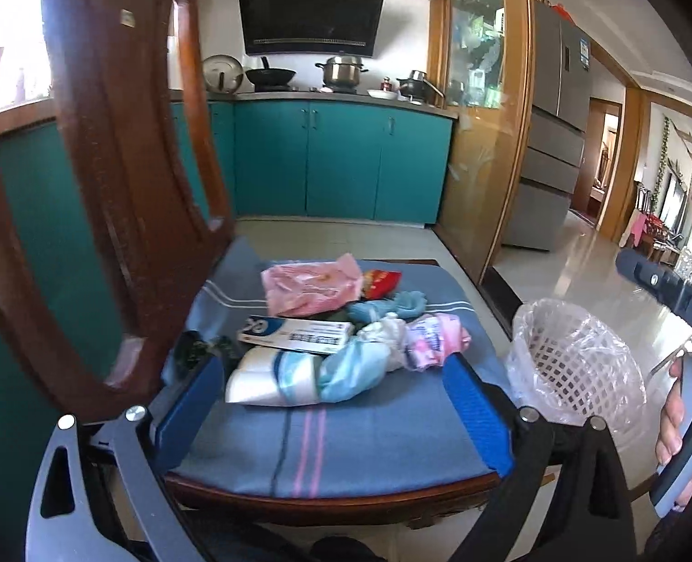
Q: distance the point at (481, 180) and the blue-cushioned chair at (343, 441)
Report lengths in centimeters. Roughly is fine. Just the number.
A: 138
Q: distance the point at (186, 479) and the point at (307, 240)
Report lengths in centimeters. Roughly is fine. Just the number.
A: 141
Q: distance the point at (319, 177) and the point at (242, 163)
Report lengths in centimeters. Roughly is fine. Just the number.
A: 46
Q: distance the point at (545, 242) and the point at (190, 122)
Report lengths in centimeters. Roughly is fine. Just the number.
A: 224
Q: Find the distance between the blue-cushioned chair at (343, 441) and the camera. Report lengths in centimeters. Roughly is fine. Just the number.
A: 24
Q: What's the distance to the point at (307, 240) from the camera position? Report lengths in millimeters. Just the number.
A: 1530
